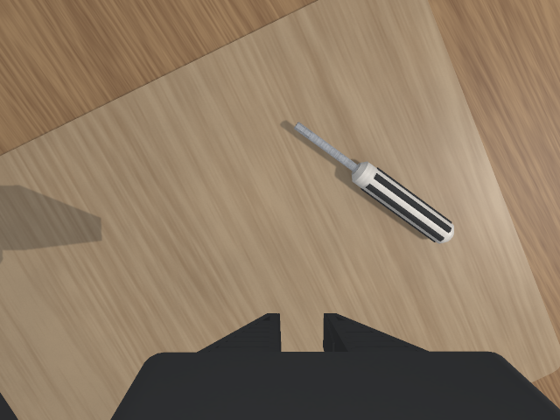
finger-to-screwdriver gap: 130 millimetres
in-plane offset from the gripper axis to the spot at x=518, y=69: right: 139 millimetres; up: 108 millimetres
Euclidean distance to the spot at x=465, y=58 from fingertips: 202 millimetres
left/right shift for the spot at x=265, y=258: left: 14 millimetres
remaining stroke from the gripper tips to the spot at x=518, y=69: 130 millimetres
